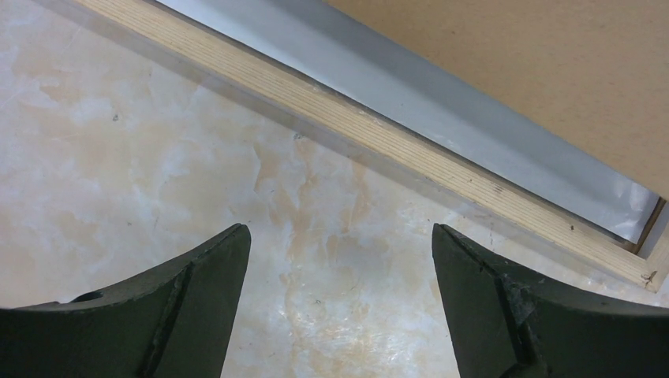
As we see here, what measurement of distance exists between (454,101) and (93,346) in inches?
7.86

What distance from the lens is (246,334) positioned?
0.209m

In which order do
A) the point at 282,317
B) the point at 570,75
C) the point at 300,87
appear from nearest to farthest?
the point at 570,75, the point at 300,87, the point at 282,317

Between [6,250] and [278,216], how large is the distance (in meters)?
0.165

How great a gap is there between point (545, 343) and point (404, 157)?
132mm

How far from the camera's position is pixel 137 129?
20.0 cm

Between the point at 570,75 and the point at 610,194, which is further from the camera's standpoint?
the point at 610,194

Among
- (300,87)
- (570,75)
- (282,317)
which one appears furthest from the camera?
(282,317)

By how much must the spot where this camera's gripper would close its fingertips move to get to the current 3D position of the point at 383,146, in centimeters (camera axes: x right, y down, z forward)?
(2.4, -4.3, 4.0)

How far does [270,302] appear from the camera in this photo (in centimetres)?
20.9

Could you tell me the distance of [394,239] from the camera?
0.683 feet

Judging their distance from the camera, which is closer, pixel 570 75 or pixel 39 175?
pixel 570 75

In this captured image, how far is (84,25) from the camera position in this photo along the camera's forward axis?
19.6 cm

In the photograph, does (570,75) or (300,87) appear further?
(300,87)

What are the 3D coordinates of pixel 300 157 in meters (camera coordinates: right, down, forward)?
(-0.024, -0.019, 0.204)

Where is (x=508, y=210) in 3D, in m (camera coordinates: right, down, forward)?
(0.094, 0.012, 0.189)

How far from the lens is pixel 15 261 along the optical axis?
20.3 centimetres

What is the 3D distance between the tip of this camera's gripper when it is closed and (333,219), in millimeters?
58

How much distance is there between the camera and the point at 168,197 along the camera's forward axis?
203 millimetres

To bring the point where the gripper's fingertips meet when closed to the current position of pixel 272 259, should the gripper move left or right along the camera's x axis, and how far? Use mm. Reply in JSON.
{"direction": "left", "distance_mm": 41}

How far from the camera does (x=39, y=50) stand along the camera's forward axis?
0.196m

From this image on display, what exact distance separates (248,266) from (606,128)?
0.648 ft

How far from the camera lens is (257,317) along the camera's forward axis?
0.686 feet

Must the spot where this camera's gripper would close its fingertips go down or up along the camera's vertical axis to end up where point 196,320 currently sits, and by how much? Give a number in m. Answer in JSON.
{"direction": "down", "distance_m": 0.018}

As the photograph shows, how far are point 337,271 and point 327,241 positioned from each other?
0.020 m

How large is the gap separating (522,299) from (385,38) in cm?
17.0

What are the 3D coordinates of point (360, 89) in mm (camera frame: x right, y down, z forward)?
(12, -59, 202)
